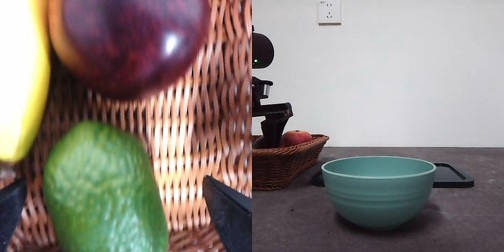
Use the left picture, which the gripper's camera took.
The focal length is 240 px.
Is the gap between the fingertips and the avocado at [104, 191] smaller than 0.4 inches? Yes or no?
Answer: no
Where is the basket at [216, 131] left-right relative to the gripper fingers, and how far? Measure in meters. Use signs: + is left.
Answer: -0.064
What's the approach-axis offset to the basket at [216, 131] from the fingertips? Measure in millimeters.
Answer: 37
